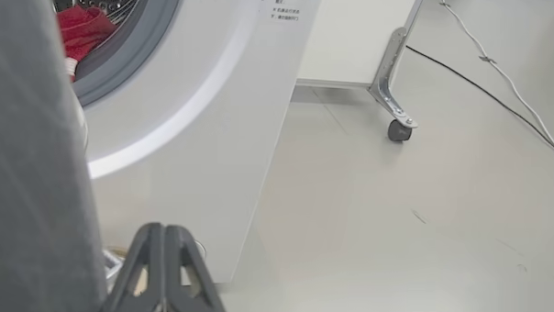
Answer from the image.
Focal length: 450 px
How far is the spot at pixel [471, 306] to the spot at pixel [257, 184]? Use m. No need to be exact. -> approx. 0.47 metres
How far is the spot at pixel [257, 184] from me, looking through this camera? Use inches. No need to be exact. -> approx. 22 inches
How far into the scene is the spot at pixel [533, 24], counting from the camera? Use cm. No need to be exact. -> approx. 255 centimetres
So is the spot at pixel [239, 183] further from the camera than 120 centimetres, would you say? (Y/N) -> N
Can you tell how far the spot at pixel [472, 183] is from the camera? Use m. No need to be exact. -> approx. 1.13 metres
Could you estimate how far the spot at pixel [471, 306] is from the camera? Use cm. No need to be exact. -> approx. 79 centimetres
